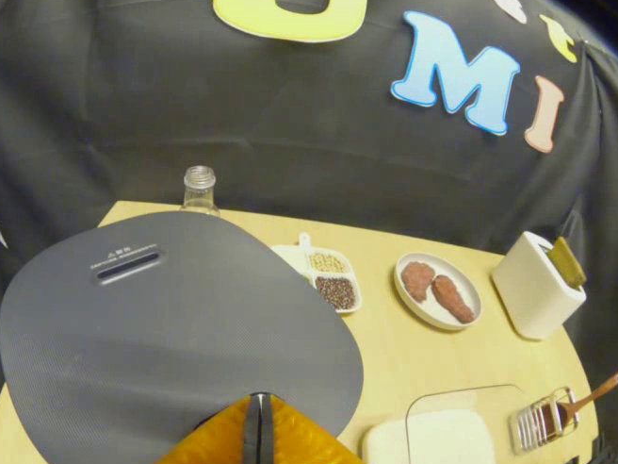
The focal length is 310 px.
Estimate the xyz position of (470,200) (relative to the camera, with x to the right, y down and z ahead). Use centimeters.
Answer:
(49.2, -12.4, 81.9)

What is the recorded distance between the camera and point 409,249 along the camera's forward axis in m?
0.736

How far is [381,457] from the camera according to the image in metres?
0.248

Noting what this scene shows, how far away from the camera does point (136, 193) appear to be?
1.918ft

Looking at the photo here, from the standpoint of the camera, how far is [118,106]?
18.31 inches

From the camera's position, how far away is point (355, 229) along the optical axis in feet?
2.468

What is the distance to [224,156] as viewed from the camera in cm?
59.4

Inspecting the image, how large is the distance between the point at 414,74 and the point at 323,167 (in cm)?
34.8

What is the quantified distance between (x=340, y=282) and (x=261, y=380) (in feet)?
1.286

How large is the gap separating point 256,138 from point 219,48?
232mm

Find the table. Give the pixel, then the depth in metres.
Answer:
(410, 360), 0.425 metres

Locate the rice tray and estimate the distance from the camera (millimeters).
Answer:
[443,455], 275 millimeters

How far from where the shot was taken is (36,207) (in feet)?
1.660

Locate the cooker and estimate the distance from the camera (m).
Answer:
(179, 327), 0.166 m

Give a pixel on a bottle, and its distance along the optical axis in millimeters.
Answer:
(198, 188), 353 millimeters

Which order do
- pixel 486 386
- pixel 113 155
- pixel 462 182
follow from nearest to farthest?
pixel 486 386, pixel 113 155, pixel 462 182

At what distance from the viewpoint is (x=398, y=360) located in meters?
0.420

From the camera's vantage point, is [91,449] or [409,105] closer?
[91,449]

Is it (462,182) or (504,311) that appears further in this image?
(462,182)

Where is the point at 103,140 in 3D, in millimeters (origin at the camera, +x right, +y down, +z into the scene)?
(-410, -238, 494)

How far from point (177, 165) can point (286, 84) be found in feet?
0.968
